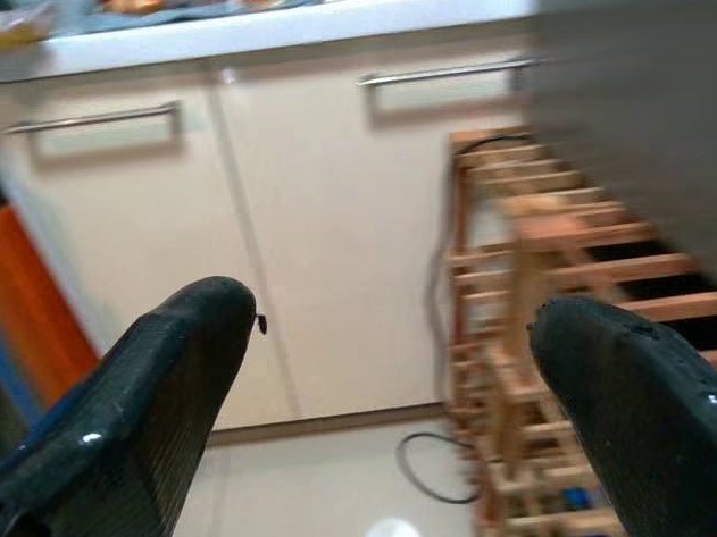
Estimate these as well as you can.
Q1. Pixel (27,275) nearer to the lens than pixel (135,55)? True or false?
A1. false

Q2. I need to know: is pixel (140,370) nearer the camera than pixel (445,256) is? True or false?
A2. true

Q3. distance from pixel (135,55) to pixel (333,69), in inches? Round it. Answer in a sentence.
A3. It's about 9 inches.

